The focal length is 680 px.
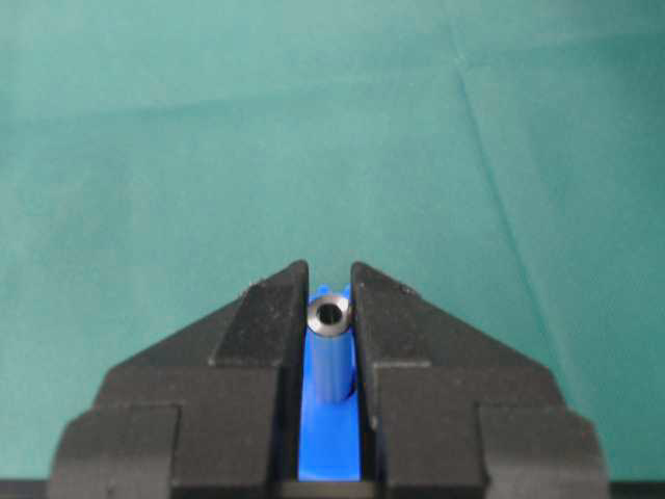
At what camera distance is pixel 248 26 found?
1.136 feet

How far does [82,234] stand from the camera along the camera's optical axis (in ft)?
0.946

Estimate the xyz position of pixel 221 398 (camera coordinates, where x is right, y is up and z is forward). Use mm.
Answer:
(-14, -18, 87)

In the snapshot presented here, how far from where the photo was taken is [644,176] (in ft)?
0.962

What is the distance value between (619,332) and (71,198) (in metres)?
0.235

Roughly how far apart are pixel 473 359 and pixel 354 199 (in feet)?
0.655

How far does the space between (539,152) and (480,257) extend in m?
0.062

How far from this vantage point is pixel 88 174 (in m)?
0.304

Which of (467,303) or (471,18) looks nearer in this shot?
(467,303)

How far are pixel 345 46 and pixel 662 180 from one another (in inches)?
6.32

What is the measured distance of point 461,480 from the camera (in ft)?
0.253

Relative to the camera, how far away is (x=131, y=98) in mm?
325

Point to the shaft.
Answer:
[330,355]

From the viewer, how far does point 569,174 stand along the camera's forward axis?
0.968ft

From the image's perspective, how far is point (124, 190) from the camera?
0.299 metres

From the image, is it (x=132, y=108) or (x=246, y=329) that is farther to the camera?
(x=132, y=108)

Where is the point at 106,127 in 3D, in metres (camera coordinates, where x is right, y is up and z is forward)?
(-0.104, 0.062, 0.317)

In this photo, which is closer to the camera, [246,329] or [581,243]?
[246,329]
